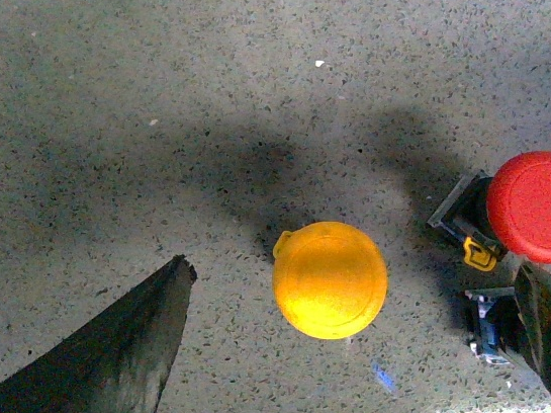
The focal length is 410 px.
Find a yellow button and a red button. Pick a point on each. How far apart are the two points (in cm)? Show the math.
Yellow button: pixel (331, 279), depth ~ 13.2 cm
Red button: pixel (544, 200), depth ~ 13.5 cm
Gap in the image plane ~ 7.6 cm
Depth gap = 13.5 - 13.2 = 0.3 cm
Total distance = sqrt(gap in the image plane**2 + depth gap**2) = sqrt(7.6**2 + 0.3**2) = 7.6 cm
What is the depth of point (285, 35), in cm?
23.2
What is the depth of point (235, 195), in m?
0.21
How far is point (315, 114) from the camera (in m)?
0.22
